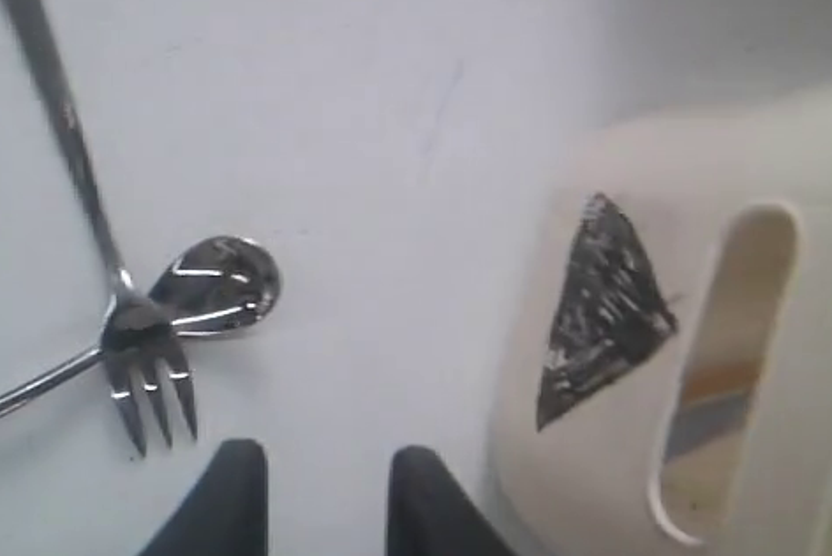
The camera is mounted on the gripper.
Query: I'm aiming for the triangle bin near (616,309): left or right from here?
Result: Right, judging by the image.
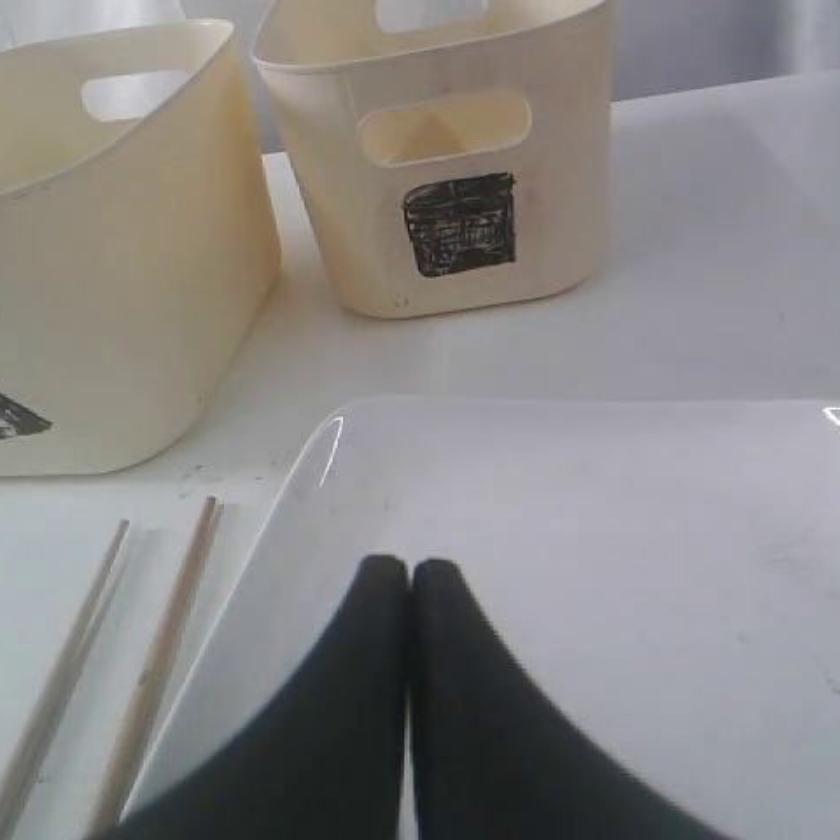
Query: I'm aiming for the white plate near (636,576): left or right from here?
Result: Right, judging by the image.
